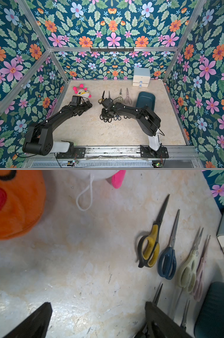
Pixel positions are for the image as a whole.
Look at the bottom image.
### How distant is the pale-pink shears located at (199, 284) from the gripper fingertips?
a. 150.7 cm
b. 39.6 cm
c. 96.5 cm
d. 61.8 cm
b

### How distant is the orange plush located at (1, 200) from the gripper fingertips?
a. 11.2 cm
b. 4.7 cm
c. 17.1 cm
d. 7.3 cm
a

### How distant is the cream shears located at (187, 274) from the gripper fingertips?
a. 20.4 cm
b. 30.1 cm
b

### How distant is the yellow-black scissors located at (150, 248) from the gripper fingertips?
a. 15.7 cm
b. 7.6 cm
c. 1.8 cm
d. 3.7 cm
a

